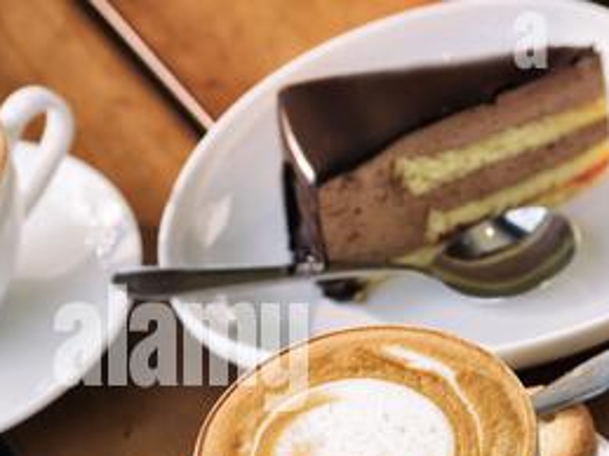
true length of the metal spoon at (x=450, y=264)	5.8 inches.
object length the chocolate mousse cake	4.5 inches.
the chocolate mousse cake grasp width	2.2 inches.
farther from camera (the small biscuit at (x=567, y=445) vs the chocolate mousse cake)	The chocolate mousse cake.
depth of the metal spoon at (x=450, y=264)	30.2 inches.
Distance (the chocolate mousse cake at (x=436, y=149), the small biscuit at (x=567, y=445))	7.5 inches.
